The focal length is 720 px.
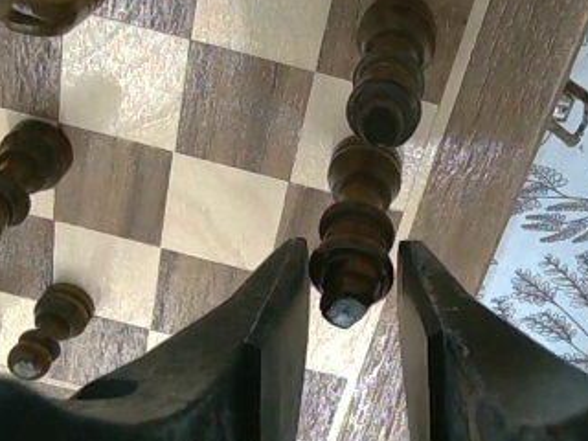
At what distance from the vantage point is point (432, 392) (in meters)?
0.089

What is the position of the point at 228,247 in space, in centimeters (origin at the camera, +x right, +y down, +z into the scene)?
(-1.7, 0.7, 19.7)

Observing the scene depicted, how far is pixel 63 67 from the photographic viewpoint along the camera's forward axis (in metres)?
0.175

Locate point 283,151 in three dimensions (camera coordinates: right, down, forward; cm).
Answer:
(-0.2, -1.7, 17.8)

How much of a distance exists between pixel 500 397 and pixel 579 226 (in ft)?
0.483

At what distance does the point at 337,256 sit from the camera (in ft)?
0.466

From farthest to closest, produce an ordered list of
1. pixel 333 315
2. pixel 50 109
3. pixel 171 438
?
pixel 50 109 > pixel 333 315 > pixel 171 438

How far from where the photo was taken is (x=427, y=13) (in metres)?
0.150

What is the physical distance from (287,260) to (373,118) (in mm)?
32

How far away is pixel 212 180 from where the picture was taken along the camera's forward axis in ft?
0.611

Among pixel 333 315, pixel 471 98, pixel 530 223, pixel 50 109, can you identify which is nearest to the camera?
pixel 333 315

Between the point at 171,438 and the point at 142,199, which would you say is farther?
the point at 142,199

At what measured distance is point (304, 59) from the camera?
0.536ft

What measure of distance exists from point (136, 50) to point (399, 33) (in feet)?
0.210

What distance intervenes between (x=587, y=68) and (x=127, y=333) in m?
0.150

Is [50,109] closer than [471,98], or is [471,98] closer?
[471,98]

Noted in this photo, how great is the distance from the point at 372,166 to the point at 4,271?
115 millimetres

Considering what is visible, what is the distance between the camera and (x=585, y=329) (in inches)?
8.76

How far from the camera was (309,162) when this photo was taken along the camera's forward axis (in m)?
0.178

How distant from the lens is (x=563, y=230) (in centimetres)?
20.5

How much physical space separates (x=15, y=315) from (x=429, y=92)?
5.56 inches

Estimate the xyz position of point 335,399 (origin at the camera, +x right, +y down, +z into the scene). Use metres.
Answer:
(0.013, 0.054, 0.222)

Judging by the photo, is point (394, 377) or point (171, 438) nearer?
point (171, 438)
